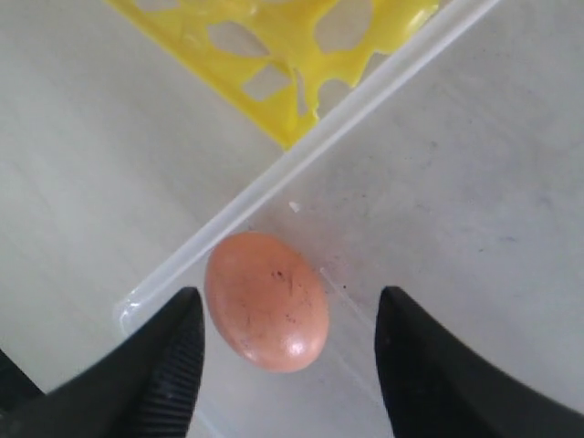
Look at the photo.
Estimate depth: the point at (406, 277). Use millimeters.
Answer:
187mm
Which is further off, the yellow tray seen at (284, 55) or the point at (164, 111)?
Answer:
The point at (164, 111)
Depth estimate for the point at (144, 114), please. Use millimeters.
Answer:
202mm
Tell me how far into the scene the point at (553, 329) sits, measured from the camera. Use millimeters.
Answer:
174mm
Need the closer of the point at (84, 399) and the point at (389, 180) to the camera.
Answer:
The point at (84, 399)
